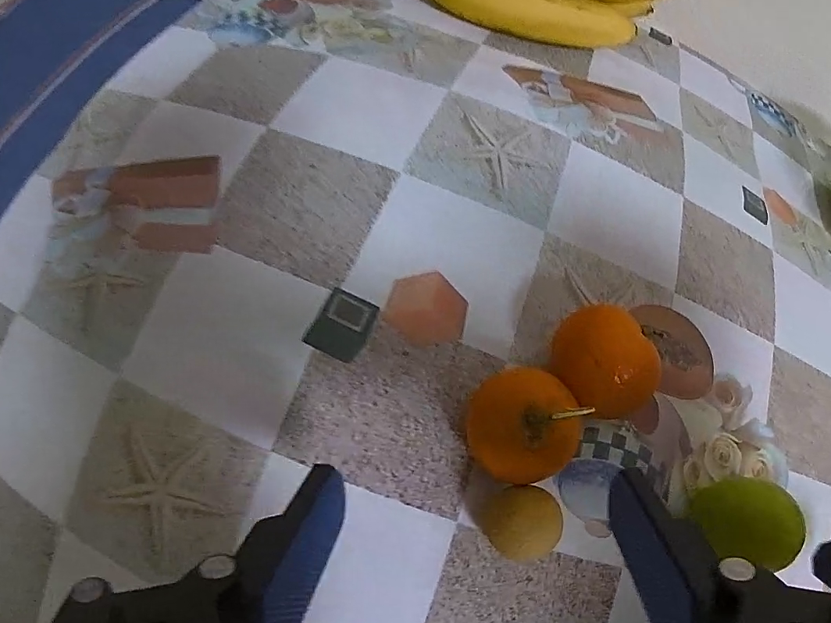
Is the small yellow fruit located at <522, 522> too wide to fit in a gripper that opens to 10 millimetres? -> Yes
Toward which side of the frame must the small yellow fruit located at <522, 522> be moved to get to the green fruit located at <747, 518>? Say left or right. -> Right
